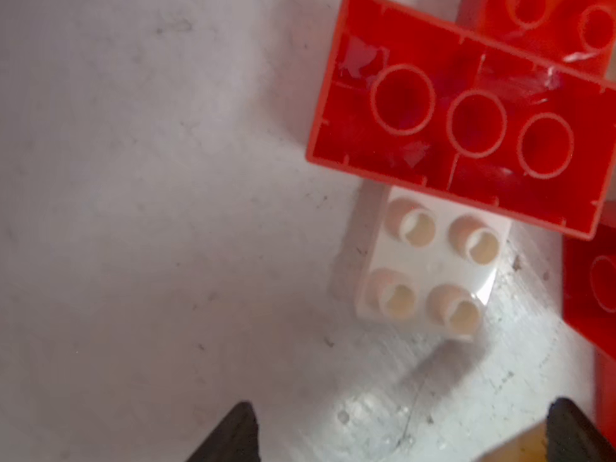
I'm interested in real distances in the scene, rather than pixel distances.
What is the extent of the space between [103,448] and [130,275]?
4.2 cm

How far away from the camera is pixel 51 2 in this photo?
0.100 m

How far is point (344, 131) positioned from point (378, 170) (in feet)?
0.034

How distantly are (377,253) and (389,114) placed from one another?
3.1 centimetres

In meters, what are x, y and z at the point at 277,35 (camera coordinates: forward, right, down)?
(0.099, -0.006, -0.043)

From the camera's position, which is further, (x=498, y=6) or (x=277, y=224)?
(x=277, y=224)

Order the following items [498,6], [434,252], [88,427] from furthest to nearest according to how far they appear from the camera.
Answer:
[88,427]
[434,252]
[498,6]

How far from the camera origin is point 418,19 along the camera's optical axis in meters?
0.075

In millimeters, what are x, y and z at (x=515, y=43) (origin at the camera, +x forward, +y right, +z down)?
(79, 43, -37)

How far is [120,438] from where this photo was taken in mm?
121

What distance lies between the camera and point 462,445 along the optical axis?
4.73 inches

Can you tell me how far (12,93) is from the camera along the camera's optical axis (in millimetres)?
105

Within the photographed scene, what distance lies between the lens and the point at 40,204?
0.360 feet

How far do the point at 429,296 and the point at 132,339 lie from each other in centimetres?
7.2

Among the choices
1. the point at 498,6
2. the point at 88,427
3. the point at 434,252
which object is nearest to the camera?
the point at 498,6

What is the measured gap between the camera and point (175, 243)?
11.1 cm

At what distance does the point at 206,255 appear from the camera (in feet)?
0.364

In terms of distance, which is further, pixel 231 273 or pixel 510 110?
pixel 231 273

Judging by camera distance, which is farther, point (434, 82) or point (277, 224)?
point (277, 224)

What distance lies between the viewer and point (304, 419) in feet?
0.392

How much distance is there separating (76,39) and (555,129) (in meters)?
0.106

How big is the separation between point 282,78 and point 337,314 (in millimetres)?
57

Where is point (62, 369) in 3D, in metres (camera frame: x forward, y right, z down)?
(0.118, -0.055, 0.029)
